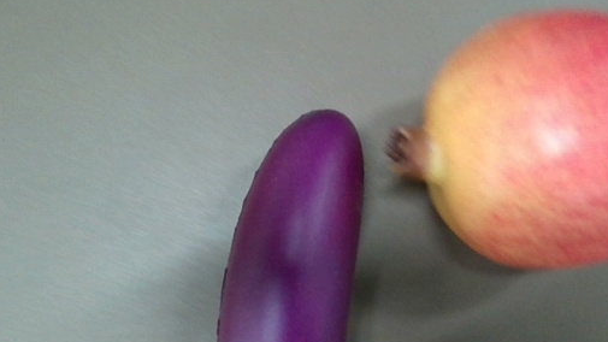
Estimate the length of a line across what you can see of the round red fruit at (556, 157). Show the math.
Real size ≈ 7.1 cm
Edge pixels: (556, 12), (556, 267)
Size in pixels = 267 - 12 = 255 px
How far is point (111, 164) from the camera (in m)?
0.174
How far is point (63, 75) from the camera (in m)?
0.175
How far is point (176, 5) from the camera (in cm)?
17.9
